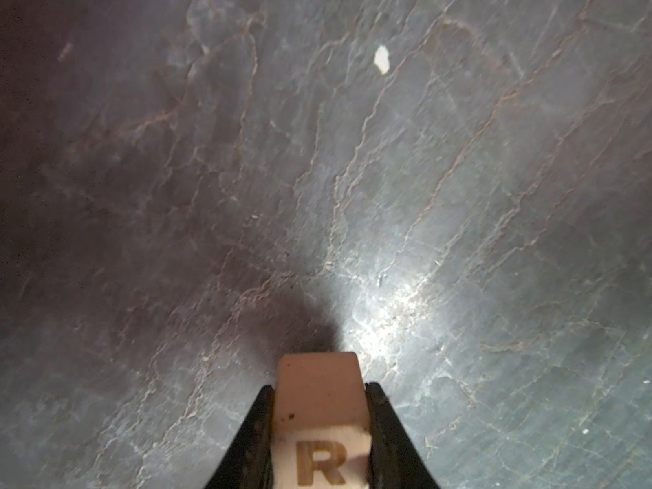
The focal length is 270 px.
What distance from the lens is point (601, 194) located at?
0.115 metres

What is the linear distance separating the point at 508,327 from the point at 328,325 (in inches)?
3.25

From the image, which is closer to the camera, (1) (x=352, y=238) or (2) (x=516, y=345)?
(1) (x=352, y=238)

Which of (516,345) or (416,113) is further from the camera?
(516,345)

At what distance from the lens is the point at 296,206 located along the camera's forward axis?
10.1cm

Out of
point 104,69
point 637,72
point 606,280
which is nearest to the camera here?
point 104,69

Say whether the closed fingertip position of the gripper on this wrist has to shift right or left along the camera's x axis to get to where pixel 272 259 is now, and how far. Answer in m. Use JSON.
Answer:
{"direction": "left", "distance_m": 0.018}

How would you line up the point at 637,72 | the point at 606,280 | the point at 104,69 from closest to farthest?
the point at 104,69 → the point at 637,72 → the point at 606,280

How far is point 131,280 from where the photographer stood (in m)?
0.100

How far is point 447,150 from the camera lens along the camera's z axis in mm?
103

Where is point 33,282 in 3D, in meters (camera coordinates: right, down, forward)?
(-0.105, 0.013, 0.096)

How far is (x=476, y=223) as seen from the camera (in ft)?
0.366

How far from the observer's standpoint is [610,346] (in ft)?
0.449

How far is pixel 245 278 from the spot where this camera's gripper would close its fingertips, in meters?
0.048

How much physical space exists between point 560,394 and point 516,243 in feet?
0.279

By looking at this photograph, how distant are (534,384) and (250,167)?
162 mm

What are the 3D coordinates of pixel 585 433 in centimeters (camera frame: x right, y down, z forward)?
(13.9, 9.5, 15.1)

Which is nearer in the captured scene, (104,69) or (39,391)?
(104,69)

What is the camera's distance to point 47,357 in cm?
10.4

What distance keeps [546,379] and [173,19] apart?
0.207 metres

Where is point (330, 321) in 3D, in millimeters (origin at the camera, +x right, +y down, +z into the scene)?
(2, 30, 115)

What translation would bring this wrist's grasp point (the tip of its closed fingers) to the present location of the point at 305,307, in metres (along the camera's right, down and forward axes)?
(-0.007, -0.026, 0.016)

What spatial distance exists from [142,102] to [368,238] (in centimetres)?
8.8

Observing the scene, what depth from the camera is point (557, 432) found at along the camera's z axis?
14.8cm

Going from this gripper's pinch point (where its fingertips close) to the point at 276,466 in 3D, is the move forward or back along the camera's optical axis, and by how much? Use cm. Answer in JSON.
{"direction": "back", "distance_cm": 1.8}

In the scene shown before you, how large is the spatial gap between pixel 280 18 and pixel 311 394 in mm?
111

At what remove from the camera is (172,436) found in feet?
0.393
